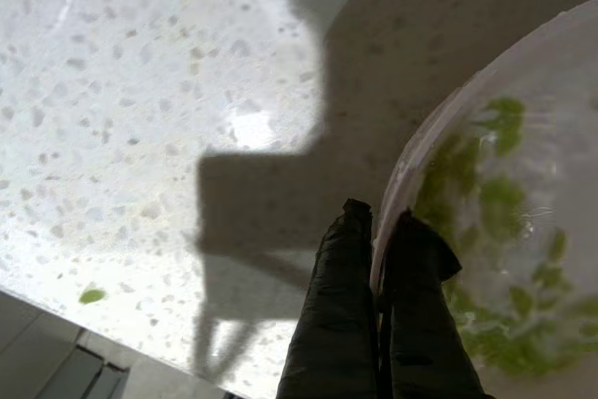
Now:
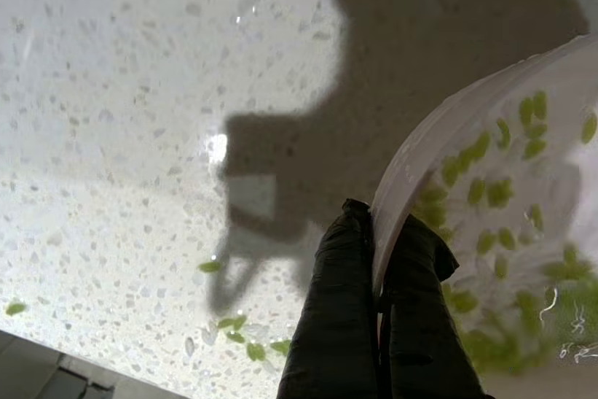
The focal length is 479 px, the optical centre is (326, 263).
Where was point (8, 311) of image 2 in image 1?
[81, 299]
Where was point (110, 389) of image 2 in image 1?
[126, 370]
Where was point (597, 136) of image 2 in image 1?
out of view
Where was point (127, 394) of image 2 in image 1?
[142, 377]
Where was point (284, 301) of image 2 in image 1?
hidden
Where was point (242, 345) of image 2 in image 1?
hidden
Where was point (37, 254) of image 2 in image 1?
[126, 229]
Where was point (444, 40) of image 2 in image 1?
out of view
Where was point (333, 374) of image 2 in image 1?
on the gripper
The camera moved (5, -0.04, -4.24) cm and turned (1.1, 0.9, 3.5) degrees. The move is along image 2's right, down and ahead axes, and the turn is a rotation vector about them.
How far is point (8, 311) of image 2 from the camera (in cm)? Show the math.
Same point in image 1: (81, 299)
Lens distortion: small
Without the rotation = (81, 299) rotated by (-1.1, -0.9, -3.5) degrees = (74, 324)
Shift in x = 74 - 8 = 66 px
Pixels from centre = 74 - 326 = -252 px
Depth = (focal length · move right - pixels from centre · move ahead) / shift = (479 · 5 - (-252) · (-4.24)) / 66 = (2395 - 1068.48) / 66 = 1326.52 / 66 = 20.1 cm
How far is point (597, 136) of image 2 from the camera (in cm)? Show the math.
Same point in image 1: out of view, so can't triangulate
Estimated depth ≈ 14.1 cm
